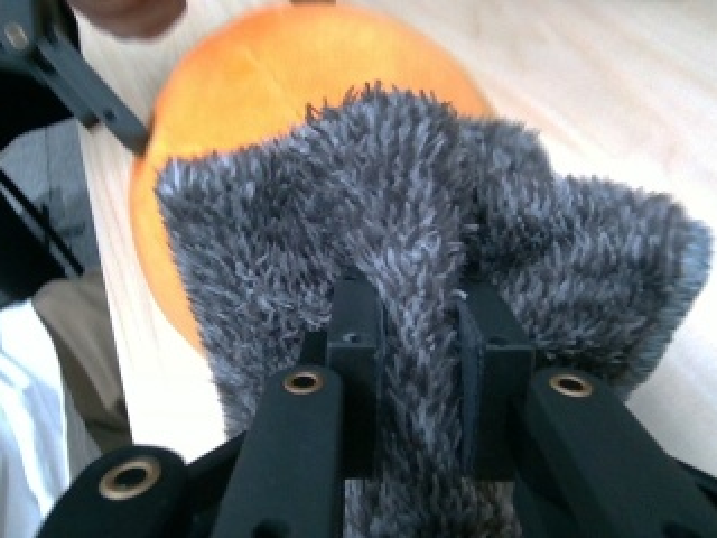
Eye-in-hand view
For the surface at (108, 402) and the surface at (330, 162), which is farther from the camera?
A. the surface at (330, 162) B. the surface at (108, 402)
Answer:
B
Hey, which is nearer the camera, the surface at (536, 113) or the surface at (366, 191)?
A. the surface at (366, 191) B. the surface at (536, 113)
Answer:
A
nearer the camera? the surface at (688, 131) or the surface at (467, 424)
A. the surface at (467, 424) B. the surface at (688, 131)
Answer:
A
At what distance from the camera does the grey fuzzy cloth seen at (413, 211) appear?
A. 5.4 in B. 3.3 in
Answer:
B
